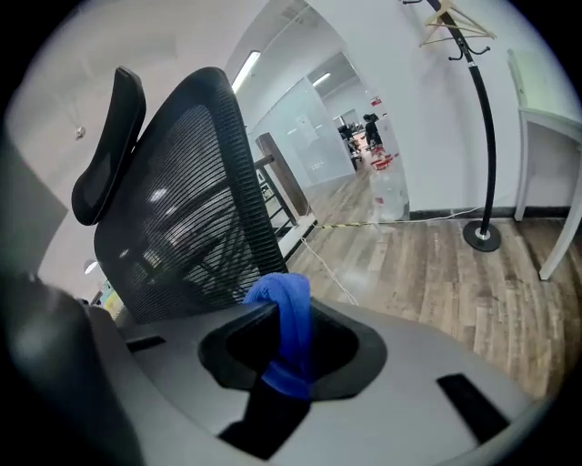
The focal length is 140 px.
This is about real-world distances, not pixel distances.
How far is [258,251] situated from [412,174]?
1.186 m

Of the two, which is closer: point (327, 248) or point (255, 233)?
point (255, 233)

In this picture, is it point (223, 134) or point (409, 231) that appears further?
point (409, 231)

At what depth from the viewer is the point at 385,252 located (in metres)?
0.927

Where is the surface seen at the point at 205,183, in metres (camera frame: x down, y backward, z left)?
(-0.059, -0.145, 0.107)

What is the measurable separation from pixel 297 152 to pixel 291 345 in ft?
12.713

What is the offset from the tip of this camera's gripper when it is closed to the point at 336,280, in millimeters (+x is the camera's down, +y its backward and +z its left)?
(309, -867, -318)

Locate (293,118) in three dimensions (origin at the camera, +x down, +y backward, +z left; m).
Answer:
(-2.699, -2.736, 0.023)

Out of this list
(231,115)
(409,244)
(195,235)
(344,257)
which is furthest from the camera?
(344,257)

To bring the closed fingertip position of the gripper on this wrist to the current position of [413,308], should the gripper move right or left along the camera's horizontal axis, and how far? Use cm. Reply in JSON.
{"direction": "right", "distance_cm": 64.2}

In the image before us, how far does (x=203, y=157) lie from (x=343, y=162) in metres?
3.297

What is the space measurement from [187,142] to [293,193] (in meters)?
1.681

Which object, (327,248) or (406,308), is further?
(327,248)

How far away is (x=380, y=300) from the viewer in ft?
2.257

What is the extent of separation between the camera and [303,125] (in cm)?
272.6

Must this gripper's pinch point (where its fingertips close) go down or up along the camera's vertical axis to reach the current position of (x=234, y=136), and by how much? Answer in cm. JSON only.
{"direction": "up", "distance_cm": 15.1}

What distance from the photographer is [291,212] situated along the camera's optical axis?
67.20 inches

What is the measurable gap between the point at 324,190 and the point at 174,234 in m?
2.897

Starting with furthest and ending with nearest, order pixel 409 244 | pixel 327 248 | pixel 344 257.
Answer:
pixel 327 248 → pixel 344 257 → pixel 409 244

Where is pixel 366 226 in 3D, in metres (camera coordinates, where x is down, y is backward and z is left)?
(-0.060, -1.266, -0.716)

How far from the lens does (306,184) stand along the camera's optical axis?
149.49 inches

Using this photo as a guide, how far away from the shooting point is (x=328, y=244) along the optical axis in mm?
1348

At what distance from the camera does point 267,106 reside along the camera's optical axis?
9.019 ft

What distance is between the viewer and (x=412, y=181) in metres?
0.809

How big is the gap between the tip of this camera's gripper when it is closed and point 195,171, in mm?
178

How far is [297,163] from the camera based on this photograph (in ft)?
11.529

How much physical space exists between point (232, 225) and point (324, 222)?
165.6 centimetres
